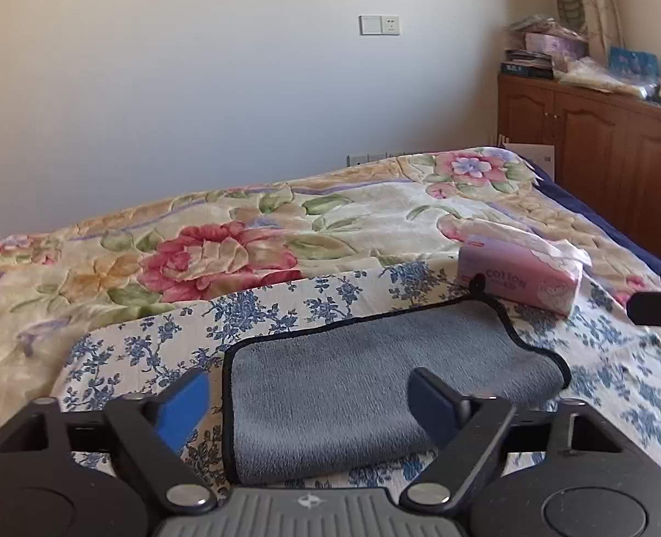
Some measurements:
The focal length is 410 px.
Question: does the camera sit more than 300 cm from the surface at (382, 53)
Answer: No.

Question: What's the distance from my viewpoint to the surface at (349, 174)? Tell me briefly.
Answer: About 90.5 cm.

Question: The surface at (486, 269) is less than 60 cm from camera, true?
Answer: Yes.

Question: Tell me how far it is between the surface at (486, 269) and the surface at (528, 316). Tell me briefly.
Answer: ~7.7 cm

Question: Compared with the surface at (134, 519), is the surface at (643, 201) farther from the camera?
Answer: Yes.

Question: What's the depth to the surface at (331, 1)? Answer in a sentence.
Answer: The camera is 135.9 cm from the surface at (331, 1).

Question: How long would a straight line from the surface at (382, 53) to the surface at (331, 1) be? Tell me briefly.
Answer: Roughly 30.2 cm.

